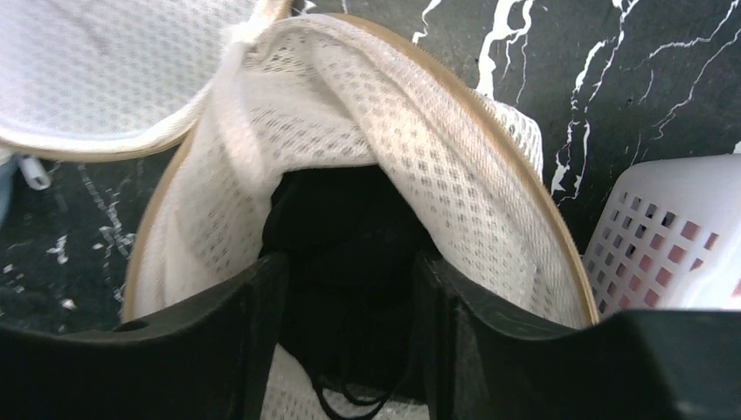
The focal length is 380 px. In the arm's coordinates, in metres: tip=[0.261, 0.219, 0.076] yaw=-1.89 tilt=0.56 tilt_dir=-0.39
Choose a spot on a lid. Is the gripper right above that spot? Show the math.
Lid: pixel (109, 65)
Where the gripper would land: (349, 255)
Offset right in the picture ≈ -0.103 m
Offset up in the picture ≈ 0.073 m
Picture right, in the arm's axes = (cos(yaw), sin(yaw)) = (cos(-1.89), sin(-1.89)) = (-0.314, -0.949)
Picture up, in the arm's axes = (-sin(yaw), cos(yaw)) = (0.949, -0.314)
Move = offset right × picture right + offset up × picture up = -0.103 × (-0.314, -0.949) + 0.073 × (0.949, -0.314) = (0.102, 0.075) m
New position = tip + move = (0.261, 0.219) + (0.102, 0.075) = (0.363, 0.294) m
Distance to move = √(0.102² + 0.075²) = 0.127 m
Lined up (within 0.02 m)? 0.127 ≥ 0.02, so no
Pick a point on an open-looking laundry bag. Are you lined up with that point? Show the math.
Open-looking laundry bag: pixel (325, 95)
Where the gripper would land: (349, 255)
Offset right in the picture ≈ -0.007 m
Offset up in the picture ≈ 0.061 m
Picture right, in the arm's axes = (cos(yaw), sin(yaw)) = (cos(-1.89), sin(-1.89)) = (-0.314, -0.949)
Picture up, in the arm's axes = (-sin(yaw), cos(yaw)) = (0.949, -0.314)
Move = offset right × picture right + offset up × picture up = -0.007 × (-0.314, -0.949) + 0.061 × (0.949, -0.314) = (0.060, -0.013) m
New position = tip + move = (0.261, 0.219) + (0.060, -0.013) = (0.321, 0.206) m
Distance to move = √(0.060² + (-0.013)²) = 0.061 m
Lined up (within 0.02 m)? 0.061 ≥ 0.02, so no
